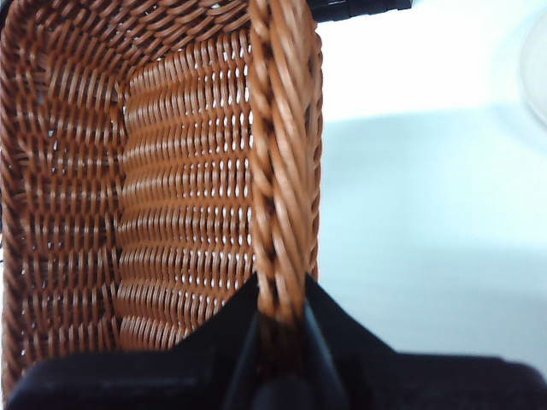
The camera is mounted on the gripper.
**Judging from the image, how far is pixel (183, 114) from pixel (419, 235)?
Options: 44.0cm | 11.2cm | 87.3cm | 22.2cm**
22.2cm

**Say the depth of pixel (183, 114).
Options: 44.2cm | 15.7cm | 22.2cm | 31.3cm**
22.2cm

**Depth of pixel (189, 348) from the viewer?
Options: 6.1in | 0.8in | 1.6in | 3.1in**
3.1in

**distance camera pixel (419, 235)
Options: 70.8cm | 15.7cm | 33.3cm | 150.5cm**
33.3cm

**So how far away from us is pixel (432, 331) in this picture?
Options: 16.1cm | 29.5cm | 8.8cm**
29.5cm

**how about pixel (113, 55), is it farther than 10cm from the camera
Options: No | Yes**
Yes

